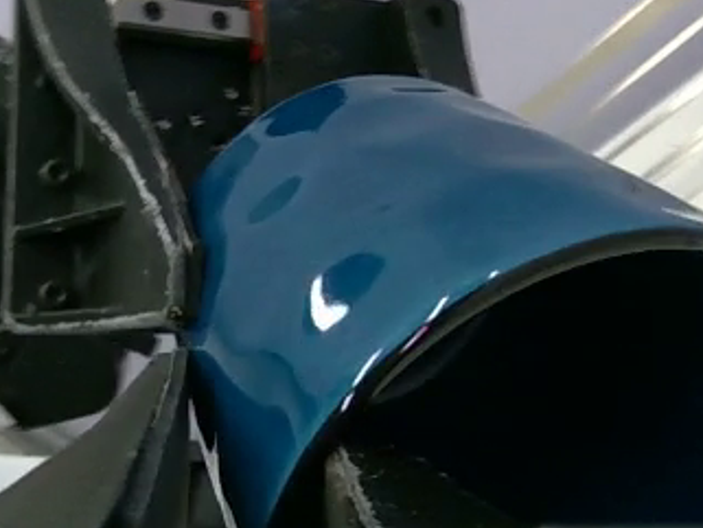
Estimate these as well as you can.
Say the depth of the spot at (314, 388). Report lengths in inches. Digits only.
4.3

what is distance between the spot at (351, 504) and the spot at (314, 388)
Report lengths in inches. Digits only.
1.0

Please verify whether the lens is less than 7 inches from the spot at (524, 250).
Yes.

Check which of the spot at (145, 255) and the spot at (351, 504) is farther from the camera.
spot at (145, 255)

